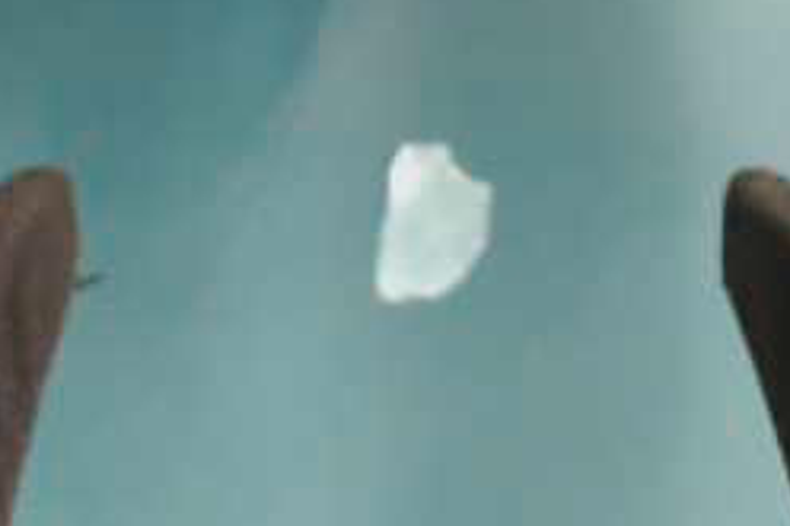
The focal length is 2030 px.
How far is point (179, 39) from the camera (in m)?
0.233
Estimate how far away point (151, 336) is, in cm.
22.5
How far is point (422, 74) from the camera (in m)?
0.233
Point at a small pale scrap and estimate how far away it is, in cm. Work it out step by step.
Position in the image: (441, 208)
Edge pixels: (426, 302), (446, 147)
Apparent span = √((446 − 426)² + (302 − 147)²) = 156 px
True span ≈ 1.8 cm
Depth = focal length × true span ÷ apparent span = 2030 × 1.8 ÷ 156 = 23.4 cm
